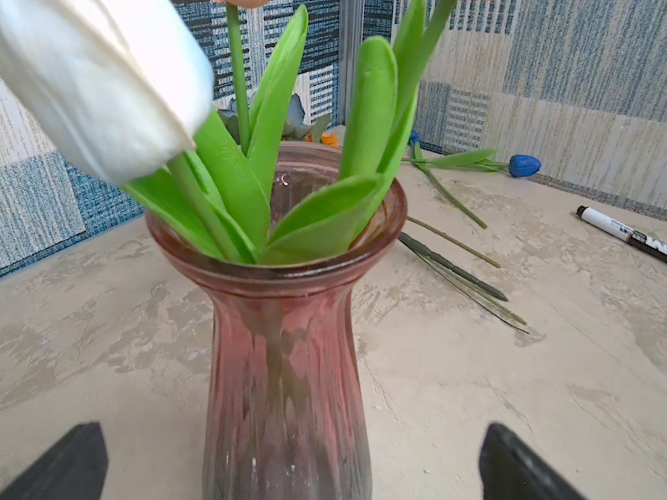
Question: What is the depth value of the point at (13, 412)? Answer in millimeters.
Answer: 308

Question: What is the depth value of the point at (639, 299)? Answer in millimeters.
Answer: 454

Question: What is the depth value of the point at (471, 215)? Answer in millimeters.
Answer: 567

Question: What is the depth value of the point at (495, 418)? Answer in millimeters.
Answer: 338

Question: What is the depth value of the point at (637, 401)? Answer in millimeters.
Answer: 358

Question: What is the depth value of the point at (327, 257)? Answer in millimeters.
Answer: 129

